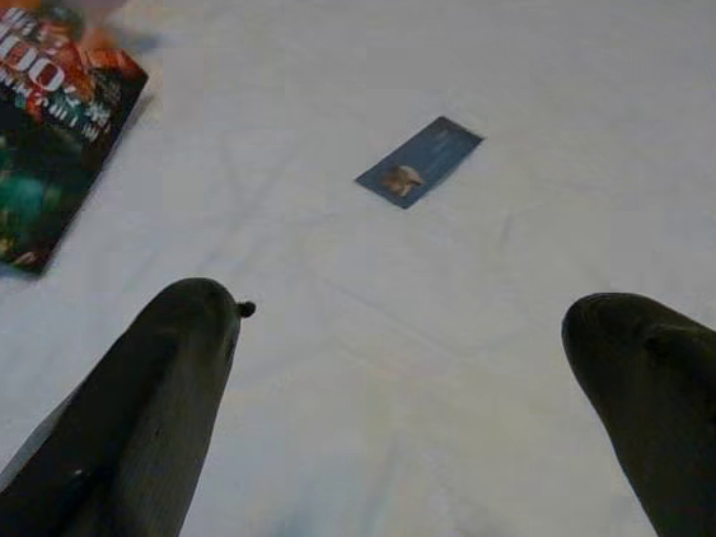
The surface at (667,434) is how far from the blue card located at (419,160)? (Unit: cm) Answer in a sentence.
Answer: The straight-line distance between the blue card located at (419,160) and the surface at (667,434) is 32.8 cm.
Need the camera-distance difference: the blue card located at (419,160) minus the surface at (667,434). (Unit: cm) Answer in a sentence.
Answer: Relative to the camera, the blue card located at (419,160) is deeper than the surface at (667,434) by 31.1 cm.
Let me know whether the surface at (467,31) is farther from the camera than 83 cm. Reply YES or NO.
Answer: NO
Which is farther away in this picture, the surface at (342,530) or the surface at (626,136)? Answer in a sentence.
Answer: Measured from the camera, the farther of the surface at (342,530) and the surface at (626,136) is the surface at (626,136).
